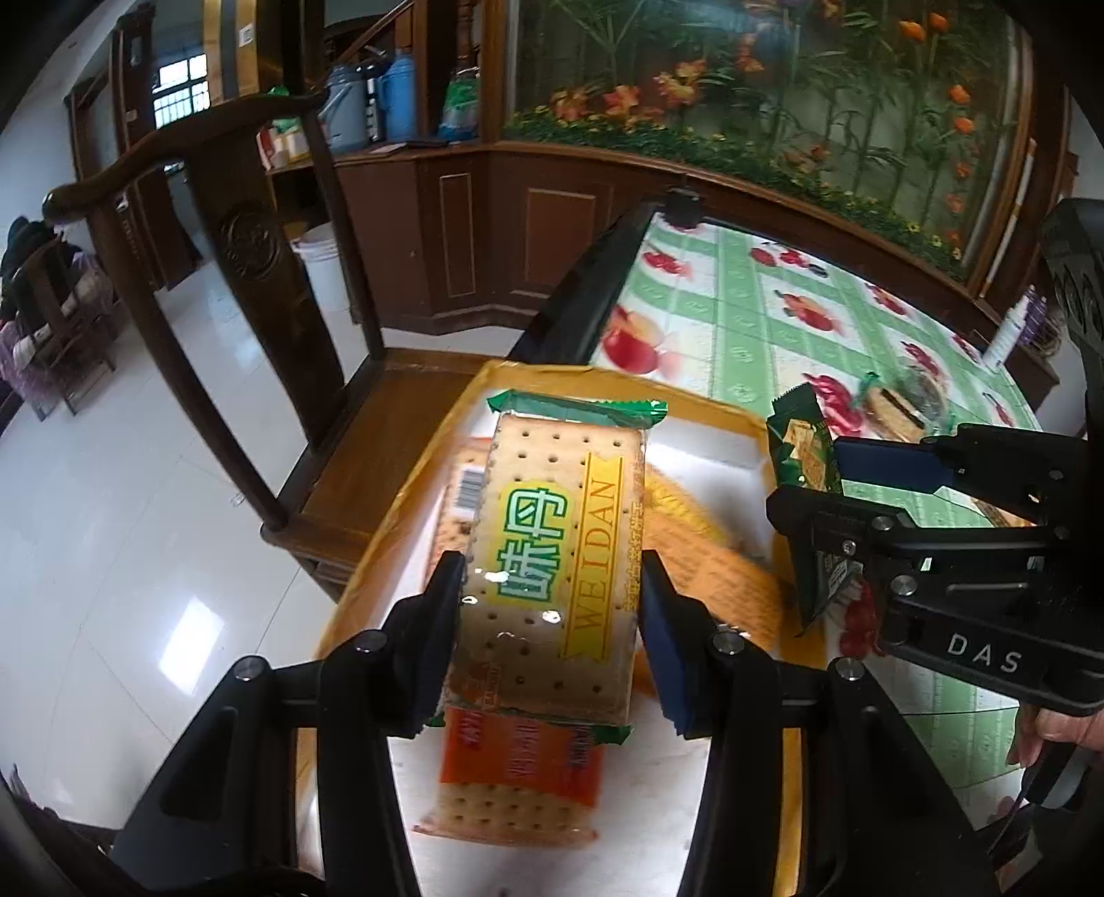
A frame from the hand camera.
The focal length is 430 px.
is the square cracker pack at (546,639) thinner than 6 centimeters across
Yes
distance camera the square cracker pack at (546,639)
9.9 centimeters
